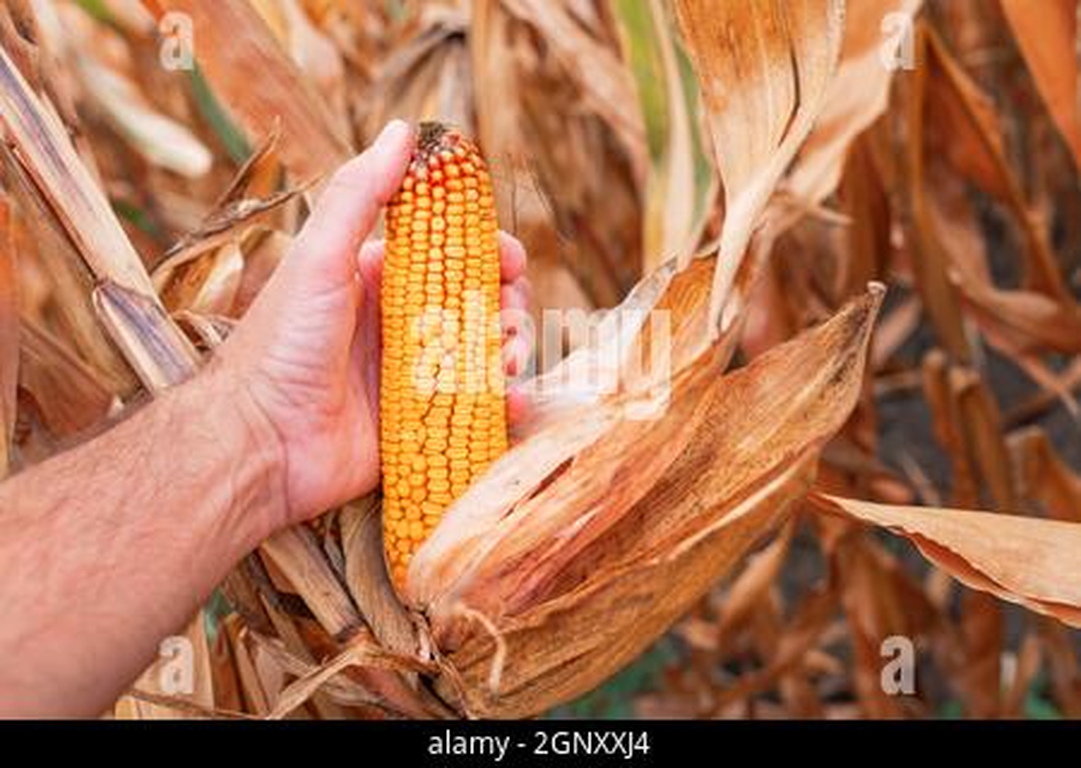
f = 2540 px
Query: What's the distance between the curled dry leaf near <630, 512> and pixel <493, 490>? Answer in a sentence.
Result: The vector from the curled dry leaf near <630, 512> to pixel <493, 490> has a length of 0.059 meters.
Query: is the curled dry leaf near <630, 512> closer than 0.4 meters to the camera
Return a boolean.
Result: False
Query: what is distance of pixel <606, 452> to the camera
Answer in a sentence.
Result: The range from the camera to pixel <606, 452> is 0.979 meters.
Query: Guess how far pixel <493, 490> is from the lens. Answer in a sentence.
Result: The camera depth at pixel <493, 490> is 0.987 meters.
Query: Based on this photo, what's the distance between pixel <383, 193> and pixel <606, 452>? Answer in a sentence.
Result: The actual distance between pixel <383, 193> and pixel <606, 452> is close to 0.135 meters.
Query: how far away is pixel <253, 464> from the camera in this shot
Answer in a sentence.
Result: Pixel <253, 464> lies at roughly 1.024 meters from the camera.
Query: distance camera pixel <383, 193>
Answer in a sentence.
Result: The camera depth at pixel <383, 193> is 0.996 meters.
